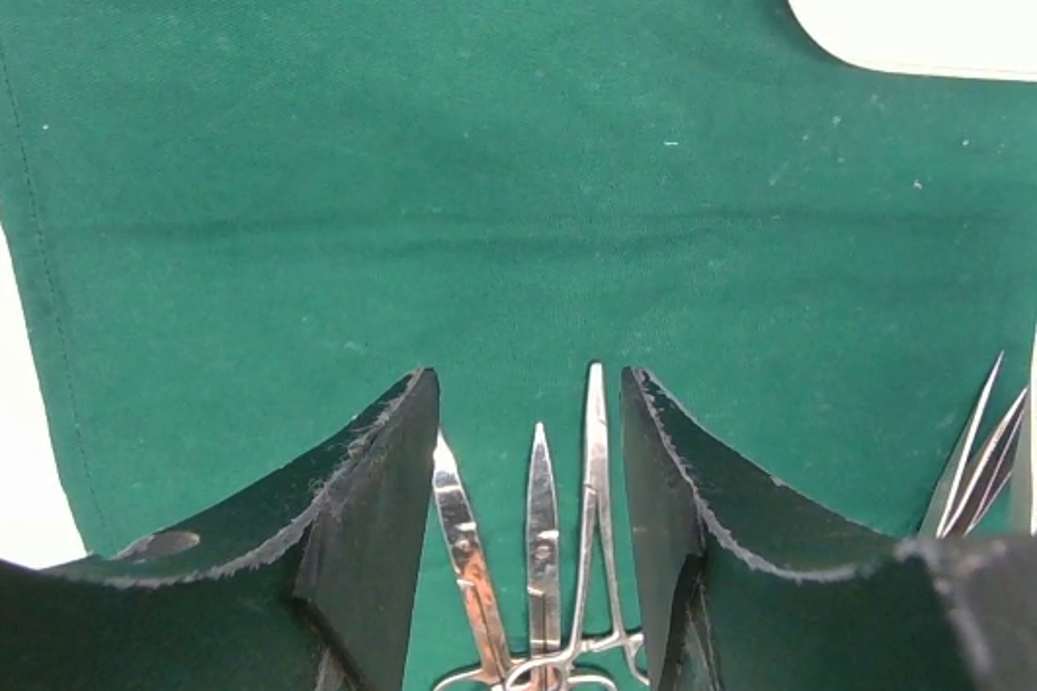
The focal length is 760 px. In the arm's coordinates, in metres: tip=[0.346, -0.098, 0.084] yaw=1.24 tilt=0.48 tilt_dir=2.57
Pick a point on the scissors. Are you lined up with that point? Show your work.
Scissors: pixel (536, 682)
Spot straight below the gripper: (510, 249)
Error right in the picture ≈ 0.005 m
Error up in the picture ≈ -0.168 m
Picture right, in the arm's axes = (cos(yaw), sin(yaw)) = (cos(1.24), sin(1.24)) = (0.325, 0.946)
Picture up, in the arm's axes = (-sin(yaw), cos(yaw)) = (-0.946, 0.325)
Move = error right × picture right + error up × picture up = 0.005 × (0.325, 0.946) + (-0.168) × (-0.946, 0.325) = (0.161, -0.050) m
Goal = tip + move = (0.346, -0.098) + (0.161, -0.050) = (0.507, -0.148) m
Length of the move = √(0.161² + (-0.050)²) = 0.169 m
Lined up (within 0.02 m)? 0.169 ≥ 0.02, so no
